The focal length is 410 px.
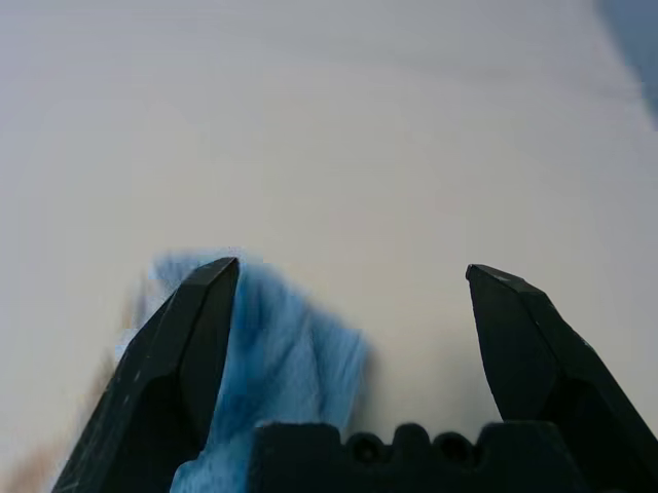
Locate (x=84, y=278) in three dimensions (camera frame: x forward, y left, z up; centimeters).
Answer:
(20.4, 12.1, -1.7)

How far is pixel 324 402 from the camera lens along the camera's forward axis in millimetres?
169

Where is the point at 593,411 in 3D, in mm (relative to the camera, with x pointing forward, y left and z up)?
(75, -51, -31)

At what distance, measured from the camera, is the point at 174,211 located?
9.02 inches

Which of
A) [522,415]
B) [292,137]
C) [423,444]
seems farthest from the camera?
[292,137]

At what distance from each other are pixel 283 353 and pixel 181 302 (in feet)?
0.312

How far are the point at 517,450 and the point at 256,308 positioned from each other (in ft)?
0.478

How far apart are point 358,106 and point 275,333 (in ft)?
0.596

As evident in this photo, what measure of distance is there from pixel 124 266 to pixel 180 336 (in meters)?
0.146

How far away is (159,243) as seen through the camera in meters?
0.216

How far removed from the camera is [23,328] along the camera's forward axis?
7.44 inches

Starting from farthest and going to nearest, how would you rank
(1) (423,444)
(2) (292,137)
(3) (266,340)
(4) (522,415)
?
(2) (292,137) > (3) (266,340) > (4) (522,415) > (1) (423,444)

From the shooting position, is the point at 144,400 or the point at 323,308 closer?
the point at 144,400

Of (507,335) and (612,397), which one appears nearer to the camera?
(612,397)

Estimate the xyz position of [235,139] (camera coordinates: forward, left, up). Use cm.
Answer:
(26.3, 5.7, 7.0)

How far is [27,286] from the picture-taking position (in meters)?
0.201

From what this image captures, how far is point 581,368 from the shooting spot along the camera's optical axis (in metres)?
0.079

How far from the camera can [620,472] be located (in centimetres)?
6.8

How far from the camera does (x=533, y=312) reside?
92mm

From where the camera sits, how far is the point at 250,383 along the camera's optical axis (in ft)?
0.568

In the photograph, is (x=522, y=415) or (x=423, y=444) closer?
(x=423, y=444)

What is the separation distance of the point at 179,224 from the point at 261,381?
0.102m

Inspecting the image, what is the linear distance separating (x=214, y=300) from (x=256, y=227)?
12.7cm
